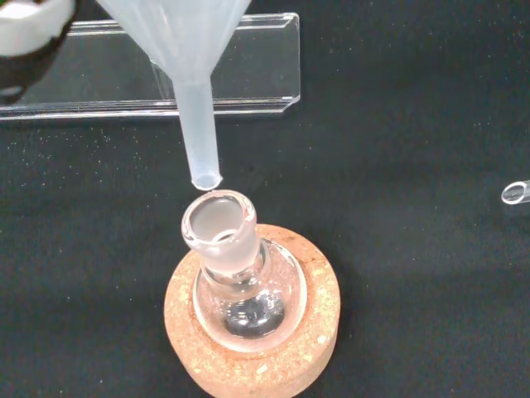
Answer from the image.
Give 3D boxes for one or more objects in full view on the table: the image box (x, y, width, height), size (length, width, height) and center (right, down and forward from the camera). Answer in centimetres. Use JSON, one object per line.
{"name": "clear glass tube", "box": [181, 190, 126, 162], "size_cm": [4.7, 3.6, 9.2], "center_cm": [-0.7, 3.8, 20.7]}

